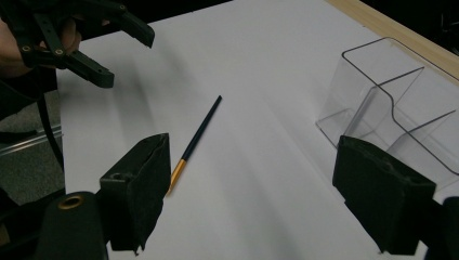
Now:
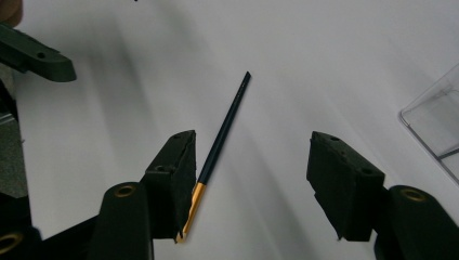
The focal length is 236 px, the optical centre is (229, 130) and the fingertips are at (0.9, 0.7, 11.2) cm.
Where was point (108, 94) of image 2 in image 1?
[124, 108]
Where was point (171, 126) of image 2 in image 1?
[166, 127]
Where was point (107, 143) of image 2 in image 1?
[121, 138]
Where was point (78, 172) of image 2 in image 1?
[99, 156]
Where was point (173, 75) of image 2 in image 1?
[170, 97]
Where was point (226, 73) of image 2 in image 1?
[205, 95]
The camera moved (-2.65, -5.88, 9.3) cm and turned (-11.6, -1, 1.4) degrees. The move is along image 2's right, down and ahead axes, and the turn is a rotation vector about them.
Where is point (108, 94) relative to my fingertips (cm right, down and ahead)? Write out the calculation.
Match in image 1: (124, 108)
Lens distortion: small
With the camera's turn undone = (124, 108) rotated by (11.6, 1, -1.4) degrees = (124, 61)
Disparity in y = 61 - 94 = -33 px
Pixels from centre = 61 - 130 = -69 px
Depth = (focal length · move down - pixels from centre · move ahead) / disparity = (236 · (-5.88) - (-69) · 9.3) / (-33) = (-1387.68 - (-641.7)) / (-33) = -745.98 / (-33) = 22.6 cm
Right of the camera = (x - centre x) · depth / focal length = (108 - 229) · 22.6 / 236 = -11.6 cm
Down from the camera = (y - centre y) · depth / focal length = (94 - 130) · 22.6 / 236 = -3.4 cm
Offset = (right, down, depth) - fingertips = (-11.6, -3.4, 22.6) - (0.9, 0.7, 11.2) = (-12.5, -4.1, 11.4) cm
Would closing now pinch that exact spot? no
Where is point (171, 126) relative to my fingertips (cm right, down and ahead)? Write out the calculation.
Match in image 1: (166, 127)
Lens distortion: small
With the camera's turn undone = (166, 127) rotated by (11.6, 1, -1.4) degrees = (168, 80)
Disparity in y = 80 - 126 = -46 px
Pixels from centre = 80 - 130 = -50 px
Depth = (focal length · move down - pixels from centre · move ahead) / disparity = (236 · (-5.88) - (-50) · 9.3) / (-46) = (-1387.68 - (-465)) / (-46) = -922.68 / (-46) = 20.1 cm
Right of the camera = (x - centre x) · depth / focal length = (171 - 229) · 20.1 / 236 = -4.9 cm
Down from the camera = (y - centre y) · depth / focal length = (126 - 130) · 20.1 / 236 = -0.3 cm
Offset = (right, down, depth) - fingertips = (-4.9, -0.3, 20.1) - (0.9, 0.7, 11.2) = (-5.8, -1.0, 8.9) cm
Would closing now pinch that exact spot? no
